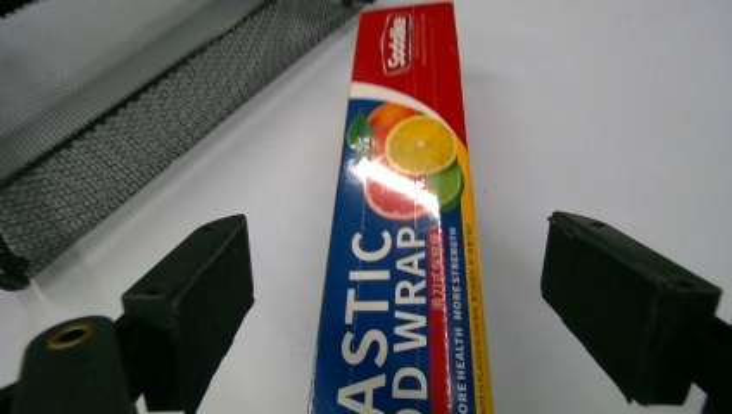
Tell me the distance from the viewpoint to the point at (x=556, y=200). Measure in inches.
7.7 inches

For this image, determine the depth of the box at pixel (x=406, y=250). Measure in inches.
5.1 inches

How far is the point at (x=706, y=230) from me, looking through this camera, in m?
0.176 metres

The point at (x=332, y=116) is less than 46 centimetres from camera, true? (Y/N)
Y

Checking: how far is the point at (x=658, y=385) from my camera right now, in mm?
67 millimetres

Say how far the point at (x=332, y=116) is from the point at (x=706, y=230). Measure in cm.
21.1 centimetres

